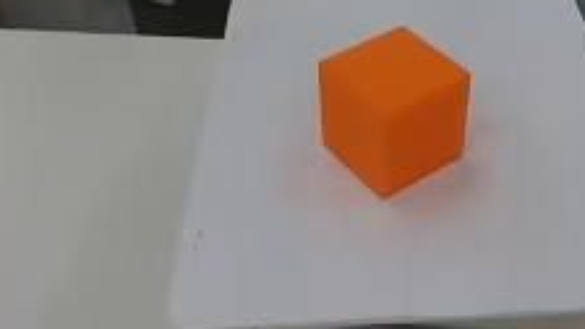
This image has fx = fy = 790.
**Question:** Before I do anything, I need to know how wide the orange cube seen at (393, 110) is. Measure in centimeters.
**Answer:** about 7.8 cm

**Question:** What's the z-distance of the orange cube seen at (393, 110) from the camera in centimeters?
**Answer:** about 33.7 cm

